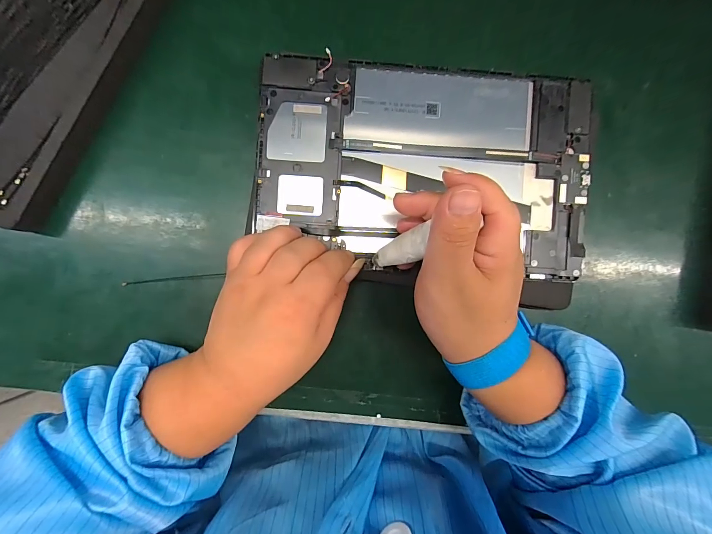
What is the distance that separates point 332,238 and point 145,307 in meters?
0.156

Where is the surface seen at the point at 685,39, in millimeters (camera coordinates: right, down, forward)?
(273, -189, 271)

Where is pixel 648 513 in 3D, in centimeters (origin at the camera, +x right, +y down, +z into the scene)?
(14.6, 12.3, 16.3)

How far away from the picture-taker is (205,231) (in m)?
0.257

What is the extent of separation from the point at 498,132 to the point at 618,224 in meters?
0.137

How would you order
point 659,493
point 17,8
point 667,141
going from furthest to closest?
point 667,141, point 17,8, point 659,493

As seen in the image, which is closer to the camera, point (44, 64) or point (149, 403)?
point (149, 403)

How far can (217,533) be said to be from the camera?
0.177 meters

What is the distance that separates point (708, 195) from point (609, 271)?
104 mm

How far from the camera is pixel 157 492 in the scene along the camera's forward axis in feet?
0.581

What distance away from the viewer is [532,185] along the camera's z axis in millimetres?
243

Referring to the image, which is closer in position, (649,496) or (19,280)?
(649,496)

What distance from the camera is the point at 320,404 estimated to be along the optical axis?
10.30 inches

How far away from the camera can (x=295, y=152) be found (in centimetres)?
23.3

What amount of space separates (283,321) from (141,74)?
21.8 centimetres

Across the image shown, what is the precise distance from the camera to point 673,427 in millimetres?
191

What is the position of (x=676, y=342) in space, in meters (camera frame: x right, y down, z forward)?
(0.272, 0.064, 0.277)

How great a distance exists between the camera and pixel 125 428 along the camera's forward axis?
0.173m

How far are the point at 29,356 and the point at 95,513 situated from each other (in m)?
0.158

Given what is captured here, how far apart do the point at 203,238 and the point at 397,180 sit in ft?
0.514

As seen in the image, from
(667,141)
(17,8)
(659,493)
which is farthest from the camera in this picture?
(667,141)

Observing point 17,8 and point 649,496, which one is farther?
point 17,8

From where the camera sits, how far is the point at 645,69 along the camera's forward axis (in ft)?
0.899
